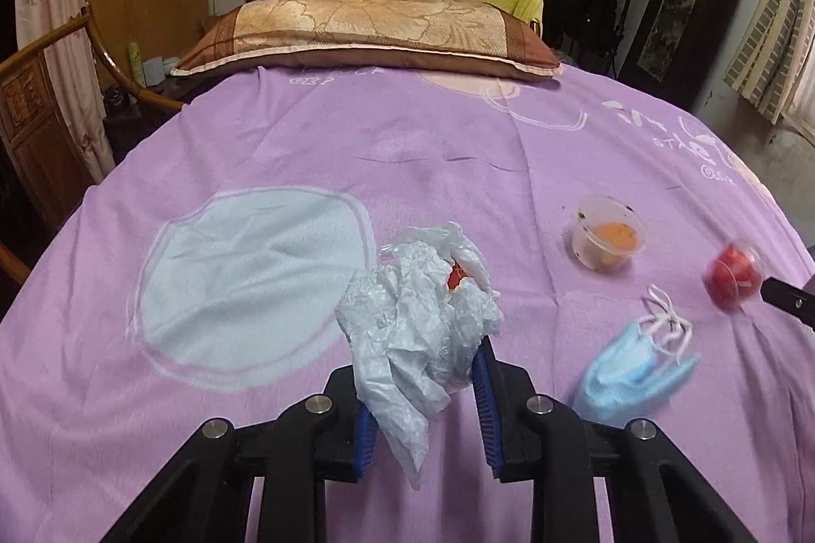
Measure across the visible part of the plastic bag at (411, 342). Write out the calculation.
Actual size ≈ 4.5 cm
Edge pixels: (338, 305), (469, 372)
Apparent size = √((469 − 338)² + (372 − 305)²) = 147 px
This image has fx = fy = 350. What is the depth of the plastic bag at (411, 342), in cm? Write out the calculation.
Distance from the camera = focal length × actual size / apparent size = 350 × 4.5 / 147 = 10.7 cm
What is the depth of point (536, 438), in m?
0.068
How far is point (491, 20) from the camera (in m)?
0.438
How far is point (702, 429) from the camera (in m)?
0.138
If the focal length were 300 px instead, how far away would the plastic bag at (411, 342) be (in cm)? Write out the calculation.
Distance from the camera = focal length × actual size / apparent size = 300 × 4.5 / 147 = 9.2 cm
